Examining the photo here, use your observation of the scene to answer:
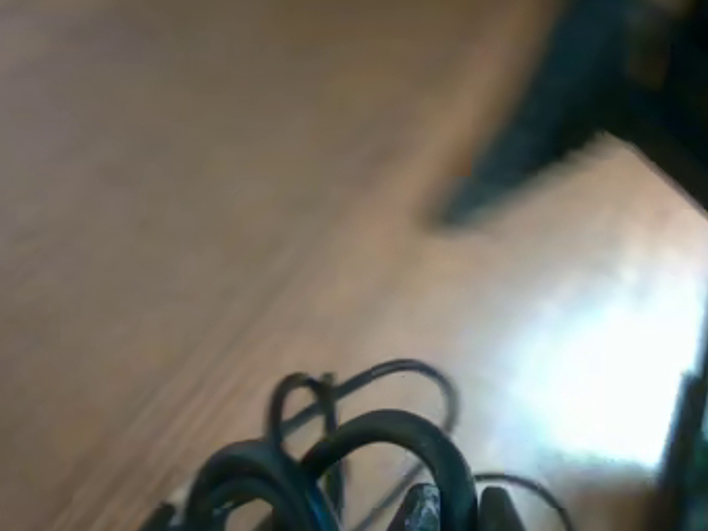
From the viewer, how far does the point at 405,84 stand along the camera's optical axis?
2.066ft

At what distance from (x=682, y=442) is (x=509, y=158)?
42.8cm

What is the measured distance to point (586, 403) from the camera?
49.9 centimetres

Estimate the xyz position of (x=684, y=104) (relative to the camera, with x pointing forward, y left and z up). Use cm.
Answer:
(18.3, -9.5, 4.7)

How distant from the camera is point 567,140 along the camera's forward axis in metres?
0.18

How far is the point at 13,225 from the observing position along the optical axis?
1.630 feet

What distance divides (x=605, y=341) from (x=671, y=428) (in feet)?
0.28

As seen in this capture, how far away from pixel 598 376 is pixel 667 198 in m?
0.22

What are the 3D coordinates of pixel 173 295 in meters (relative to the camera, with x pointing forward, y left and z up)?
(0.489, 0.120, -0.021)

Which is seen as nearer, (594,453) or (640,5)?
(640,5)

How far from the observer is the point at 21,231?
49.6cm

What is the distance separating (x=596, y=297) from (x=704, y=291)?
0.12 m

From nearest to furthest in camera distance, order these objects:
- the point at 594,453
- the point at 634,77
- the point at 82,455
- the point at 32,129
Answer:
the point at 634,77 < the point at 82,455 < the point at 594,453 < the point at 32,129

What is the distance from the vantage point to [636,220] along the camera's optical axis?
1.968 feet

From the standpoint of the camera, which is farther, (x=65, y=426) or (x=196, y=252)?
(x=196, y=252)

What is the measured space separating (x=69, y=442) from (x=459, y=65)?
0.46 m

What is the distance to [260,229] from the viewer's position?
527 mm

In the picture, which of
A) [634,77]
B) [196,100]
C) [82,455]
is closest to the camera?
[634,77]

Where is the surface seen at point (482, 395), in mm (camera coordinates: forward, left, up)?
(489, -96, -96)

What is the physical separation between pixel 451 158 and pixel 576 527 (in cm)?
32.3

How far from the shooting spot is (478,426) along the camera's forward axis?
1.563ft

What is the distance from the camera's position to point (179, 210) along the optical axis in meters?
0.52
